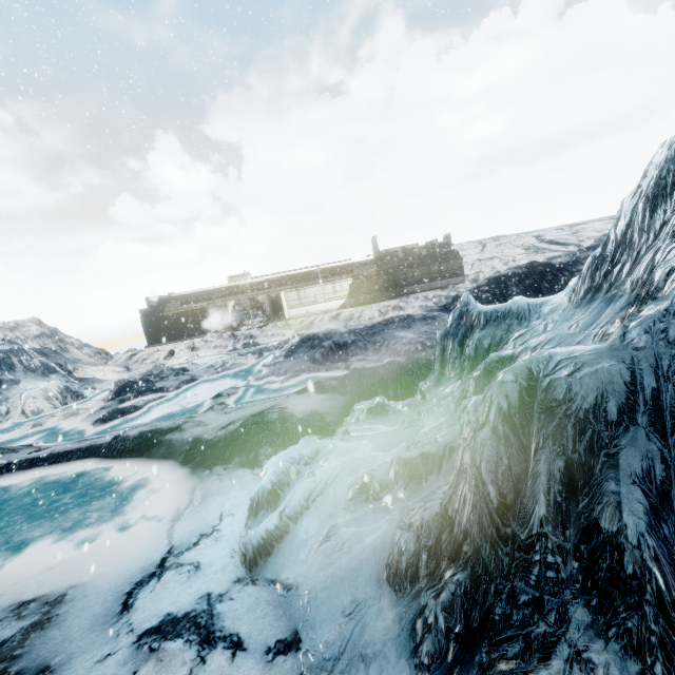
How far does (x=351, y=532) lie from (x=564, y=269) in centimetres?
2391

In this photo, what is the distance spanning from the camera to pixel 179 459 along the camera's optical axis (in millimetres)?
9805

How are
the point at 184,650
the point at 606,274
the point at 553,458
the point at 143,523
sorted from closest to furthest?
1. the point at 553,458
2. the point at 184,650
3. the point at 606,274
4. the point at 143,523

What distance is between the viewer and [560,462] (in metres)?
2.41

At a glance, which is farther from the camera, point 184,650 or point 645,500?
point 184,650

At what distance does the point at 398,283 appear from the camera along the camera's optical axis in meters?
33.8

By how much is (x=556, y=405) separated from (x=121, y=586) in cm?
703

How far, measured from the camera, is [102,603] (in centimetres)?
527

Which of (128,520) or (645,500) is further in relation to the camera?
(128,520)

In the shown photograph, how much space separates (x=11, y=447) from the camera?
42.7 feet

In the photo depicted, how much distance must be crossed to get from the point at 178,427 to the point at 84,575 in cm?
567

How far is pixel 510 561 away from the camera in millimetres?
2508

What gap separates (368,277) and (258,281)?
1161 cm

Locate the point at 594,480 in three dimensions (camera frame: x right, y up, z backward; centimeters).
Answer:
(172, -96, -226)

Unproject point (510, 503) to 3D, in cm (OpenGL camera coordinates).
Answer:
(133, -127, -258)

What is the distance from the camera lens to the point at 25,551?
7.41 m

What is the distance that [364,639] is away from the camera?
3.58 metres

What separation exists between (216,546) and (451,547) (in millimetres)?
4552

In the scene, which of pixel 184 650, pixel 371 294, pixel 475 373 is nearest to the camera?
pixel 184 650

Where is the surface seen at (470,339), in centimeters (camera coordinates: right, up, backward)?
(259, -3, -655)

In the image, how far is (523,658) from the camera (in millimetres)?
2229

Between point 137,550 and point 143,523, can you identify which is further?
point 143,523

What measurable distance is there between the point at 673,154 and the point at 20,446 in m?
19.9
